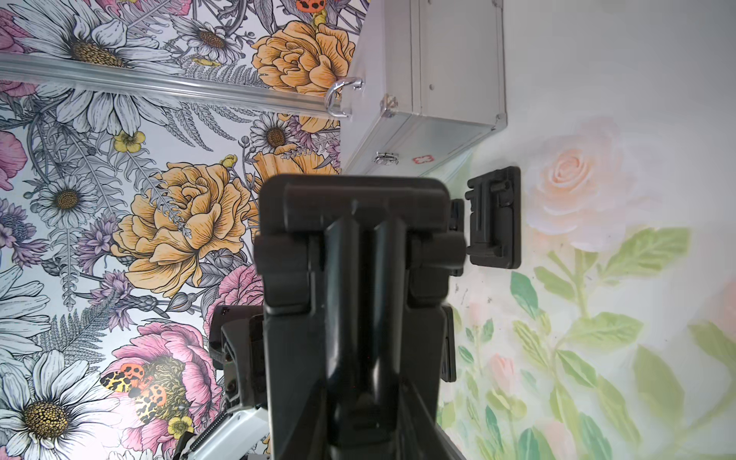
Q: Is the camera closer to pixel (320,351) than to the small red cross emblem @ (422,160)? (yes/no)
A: yes
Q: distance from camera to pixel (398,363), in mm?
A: approx. 84 millimeters
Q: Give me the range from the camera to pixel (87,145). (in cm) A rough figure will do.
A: approx. 63 centimeters
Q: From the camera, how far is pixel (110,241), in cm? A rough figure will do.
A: approx. 64 centimeters
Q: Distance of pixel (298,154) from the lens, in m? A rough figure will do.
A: approx. 0.76 meters
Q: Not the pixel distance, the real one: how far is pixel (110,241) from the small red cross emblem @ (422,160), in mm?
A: approx. 771 millimeters
